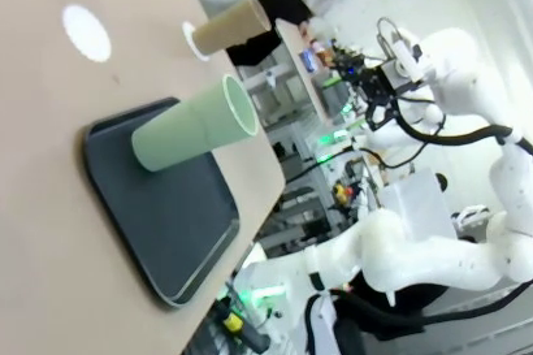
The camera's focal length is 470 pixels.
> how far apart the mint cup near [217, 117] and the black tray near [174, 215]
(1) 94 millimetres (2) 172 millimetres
2
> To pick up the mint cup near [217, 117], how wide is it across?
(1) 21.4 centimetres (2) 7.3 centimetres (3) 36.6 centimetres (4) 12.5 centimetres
2
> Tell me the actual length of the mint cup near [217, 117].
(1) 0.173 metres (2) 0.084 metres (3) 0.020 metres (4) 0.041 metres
1
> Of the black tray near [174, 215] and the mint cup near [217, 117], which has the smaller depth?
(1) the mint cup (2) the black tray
1
